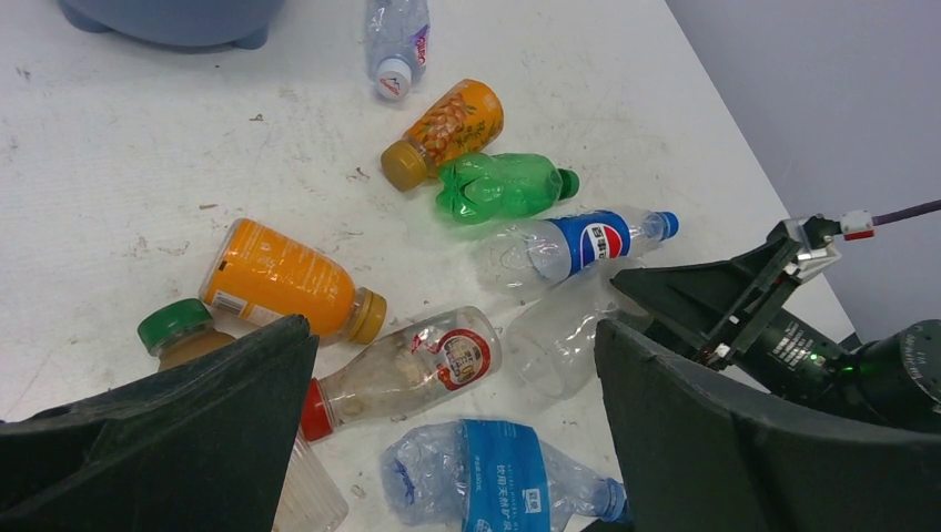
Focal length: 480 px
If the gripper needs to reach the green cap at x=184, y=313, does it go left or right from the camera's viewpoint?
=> Left.
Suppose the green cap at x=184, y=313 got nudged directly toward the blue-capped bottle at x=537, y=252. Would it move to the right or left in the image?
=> Right.
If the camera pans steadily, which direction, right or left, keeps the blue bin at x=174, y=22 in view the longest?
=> Left.
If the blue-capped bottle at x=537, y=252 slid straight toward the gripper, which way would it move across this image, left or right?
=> Left.
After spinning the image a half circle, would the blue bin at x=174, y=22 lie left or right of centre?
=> Right.
